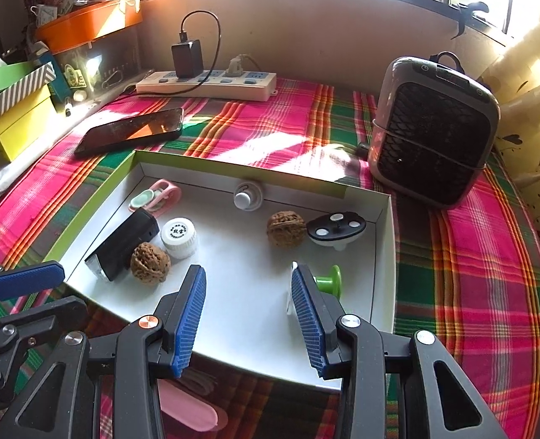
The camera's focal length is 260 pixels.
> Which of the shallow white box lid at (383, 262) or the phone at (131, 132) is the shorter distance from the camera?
the shallow white box lid
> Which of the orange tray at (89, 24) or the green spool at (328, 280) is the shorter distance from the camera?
the green spool
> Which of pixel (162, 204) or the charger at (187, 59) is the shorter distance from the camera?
pixel (162, 204)
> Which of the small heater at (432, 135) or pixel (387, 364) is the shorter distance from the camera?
pixel (387, 364)
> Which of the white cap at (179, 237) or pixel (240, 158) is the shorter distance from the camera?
the white cap at (179, 237)
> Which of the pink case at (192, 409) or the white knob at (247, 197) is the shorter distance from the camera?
the pink case
